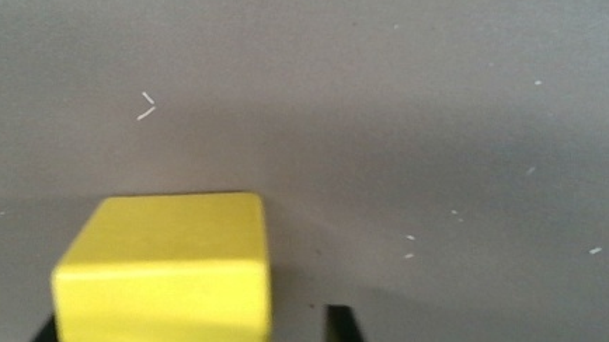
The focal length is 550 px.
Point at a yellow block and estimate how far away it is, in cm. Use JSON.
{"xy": [163, 281], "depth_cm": 12.1}
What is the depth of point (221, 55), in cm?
16.1
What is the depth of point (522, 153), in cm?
16.5
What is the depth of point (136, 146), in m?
0.168
